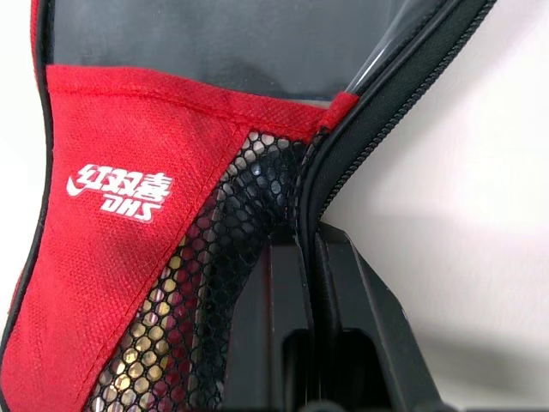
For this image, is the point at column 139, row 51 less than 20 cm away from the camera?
Yep.
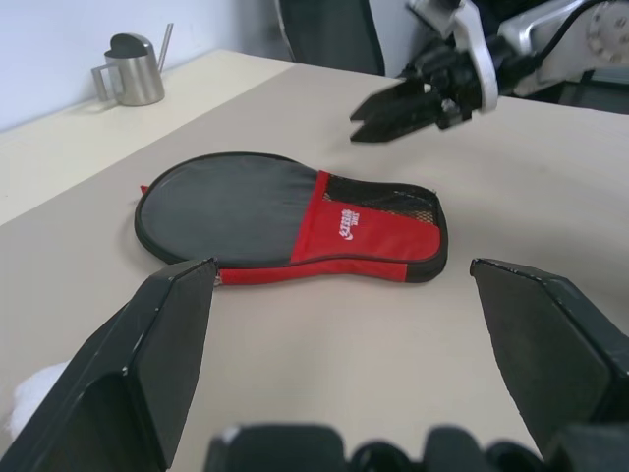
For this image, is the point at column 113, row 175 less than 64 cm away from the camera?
Yep.
